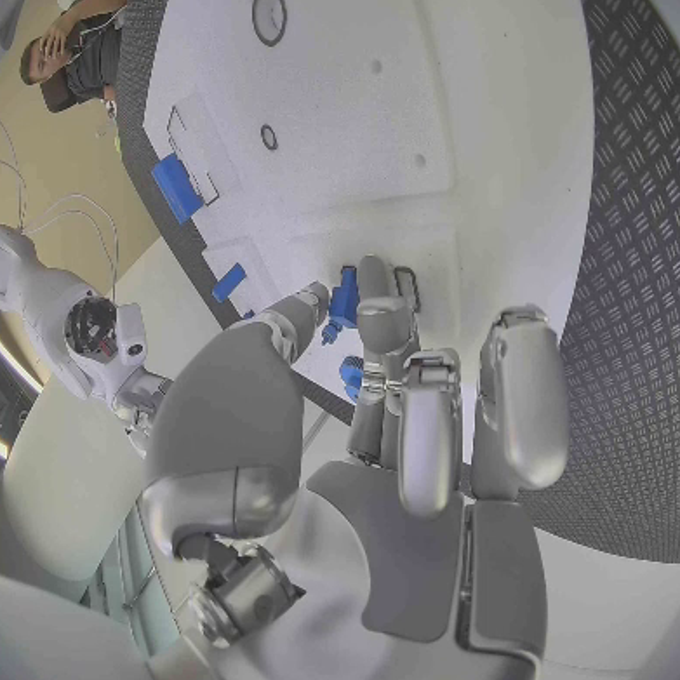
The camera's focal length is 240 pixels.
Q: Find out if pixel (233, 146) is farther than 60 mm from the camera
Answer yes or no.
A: yes
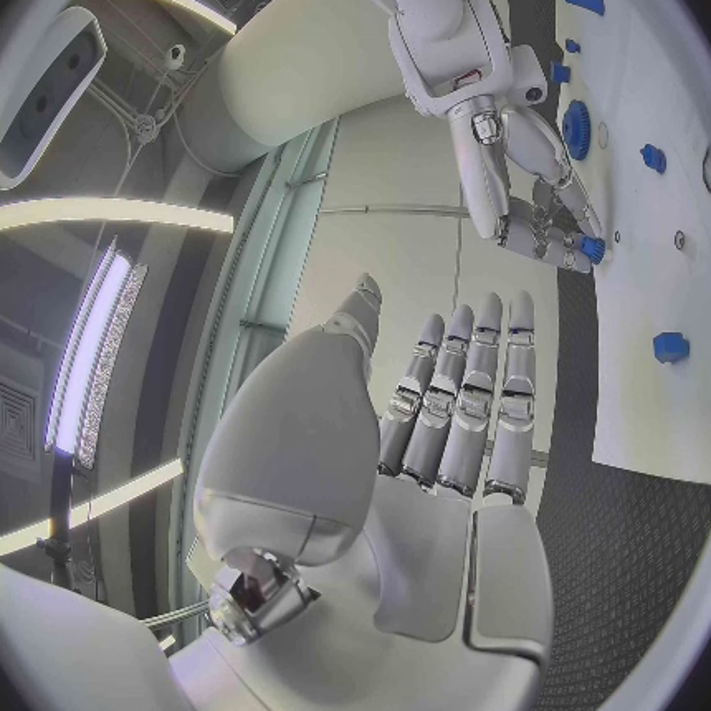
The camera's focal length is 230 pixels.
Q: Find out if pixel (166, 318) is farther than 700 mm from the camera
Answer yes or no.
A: yes
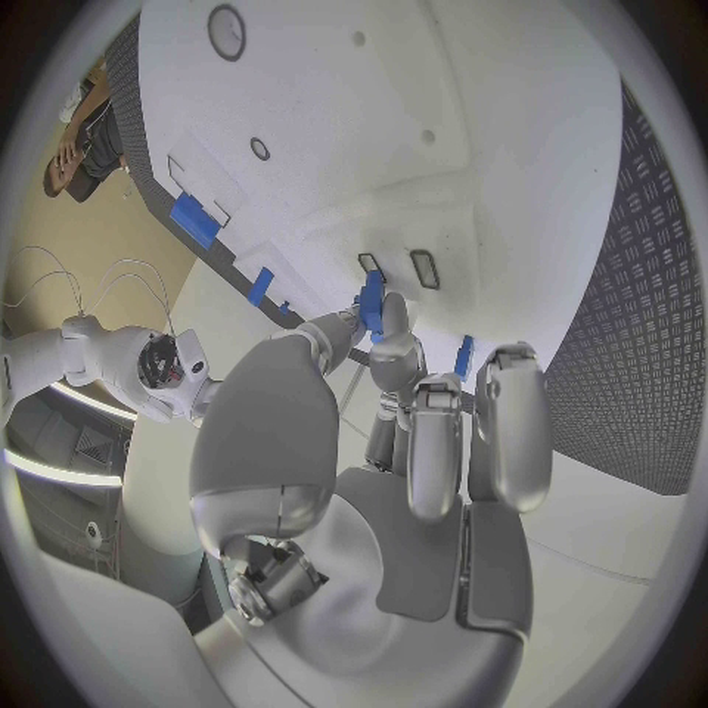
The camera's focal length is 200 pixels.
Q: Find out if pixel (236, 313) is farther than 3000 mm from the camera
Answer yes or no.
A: no
